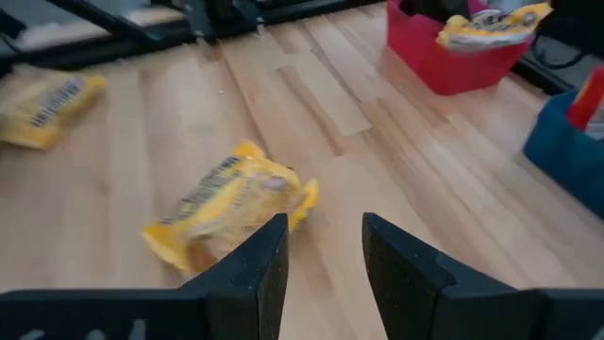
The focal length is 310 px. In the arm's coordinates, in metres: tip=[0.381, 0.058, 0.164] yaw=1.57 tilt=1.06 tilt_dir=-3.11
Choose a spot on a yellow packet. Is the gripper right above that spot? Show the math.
Yellow packet: pixel (250, 189)
Where the gripper would land: (325, 336)
Offset right in the picture ≈ -0.063 m
Offset up in the picture ≈ 0.113 m
Picture right, in the arm's axes = (cos(yaw), sin(yaw)) = (cos(1.57), sin(1.57)) = (0.001, 1.000)
Picture up, in the arm's axes = (-sin(yaw), cos(yaw)) = (-1.000, 0.001)
Move = offset right × picture right + offset up × picture up = -0.063 × (0.001, 1.000) + 0.113 × (-1.000, 0.001) = (-0.113, -0.063) m
New position = tip + move = (0.381, 0.058) + (-0.113, -0.063) = (0.268, -0.005) m
Distance to move = √((-0.113)² + (-0.063)²) = 0.129 m
Lined up (within 0.02 m)? 0.129 ≥ 0.02, so no
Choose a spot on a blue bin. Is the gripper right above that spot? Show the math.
Blue bin: pixel (562, 151)
Where the gripper would land: (325, 336)
Offset right in the picture ≈ 0.250 m
Offset up in the picture ≈ 0.160 m
Picture right, in the arm's axes = (cos(yaw), sin(yaw)) = (cos(1.57), sin(1.57)) = (0.001, 1.000)
Picture up, in the arm's axes = (-sin(yaw), cos(yaw)) = (-1.000, 0.001)
Move = offset right × picture right + offset up × picture up = 0.250 × (0.001, 1.000) + 0.160 × (-1.000, 0.001) = (-0.160, 0.250) m
New position = tip + move = (0.381, 0.058) + (-0.160, 0.250) = (0.221, 0.308) m
Distance to move = √((-0.160)² + 0.250²) = 0.297 m
Lined up (within 0.02 m)? 0.297 ≥ 0.02, so no
